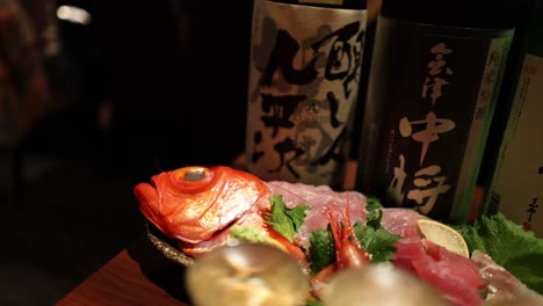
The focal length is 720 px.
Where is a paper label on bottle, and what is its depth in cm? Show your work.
Location: (429, 115)
Opposite edges: (411, 205), (446, 27)
Size in pixels = sqrt((446 - 411)^2 + (205 - 27)^2) = 181 px
True size: about 16.3 cm
Depth = focal length * true size / size in pixels = 720 * 16.3 / 181 = 64.8 cm
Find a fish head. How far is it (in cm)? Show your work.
Location: (197, 199)
Opposite edges: (139, 208), (267, 190)
Size in pixels = sqrt((267 - 139)^2 + (208 - 190)^2) = 129 px
True size: about 11.0 cm
Depth = focal length * true size / size in pixels = 720 * 11.0 / 129 = 61.4 cm
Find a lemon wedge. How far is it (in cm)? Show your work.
Location: (443, 237)
Opposite edges: (417, 220), (469, 252)
Size in pixels = sqrt((469 - 417)^2 + (252 - 220)^2) = 61 px
True size: about 5.2 cm
Depth = focal length * true size / size in pixels = 720 * 5.2 / 61 = 61.4 cm
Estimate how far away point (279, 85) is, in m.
0.686
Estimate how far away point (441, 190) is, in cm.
66.9
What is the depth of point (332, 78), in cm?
68.1
